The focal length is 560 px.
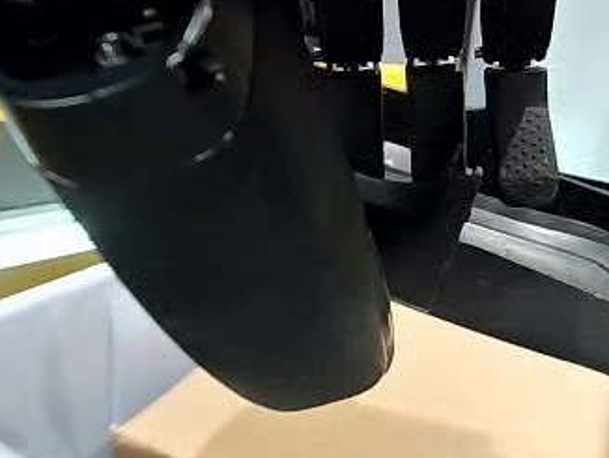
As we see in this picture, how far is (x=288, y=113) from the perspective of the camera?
7.0 centimetres

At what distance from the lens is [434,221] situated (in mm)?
125

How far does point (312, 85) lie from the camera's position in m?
0.074

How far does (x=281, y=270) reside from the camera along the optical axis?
0.271ft

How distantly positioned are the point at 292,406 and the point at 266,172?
0.185 ft

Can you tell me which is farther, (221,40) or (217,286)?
(217,286)

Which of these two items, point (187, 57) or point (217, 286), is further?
point (217, 286)

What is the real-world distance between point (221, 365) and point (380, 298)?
0.098 feet

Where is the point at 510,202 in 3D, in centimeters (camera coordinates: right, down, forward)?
(4.9, -0.6, 12.8)

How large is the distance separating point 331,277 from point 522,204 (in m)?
0.063

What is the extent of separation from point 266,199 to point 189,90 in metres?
0.018

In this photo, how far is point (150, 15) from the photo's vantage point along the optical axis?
0.201ft

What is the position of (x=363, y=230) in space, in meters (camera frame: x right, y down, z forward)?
(0.010, 0.000, 0.095)

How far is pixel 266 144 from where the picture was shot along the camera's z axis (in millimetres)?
69

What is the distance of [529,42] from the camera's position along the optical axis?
0.370 ft

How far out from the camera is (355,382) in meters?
0.108

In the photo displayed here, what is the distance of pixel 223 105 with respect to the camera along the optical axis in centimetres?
6.3

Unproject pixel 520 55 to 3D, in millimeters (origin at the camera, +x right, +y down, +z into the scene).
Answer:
(47, -38, 115)

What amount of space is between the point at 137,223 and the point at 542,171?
0.300ft
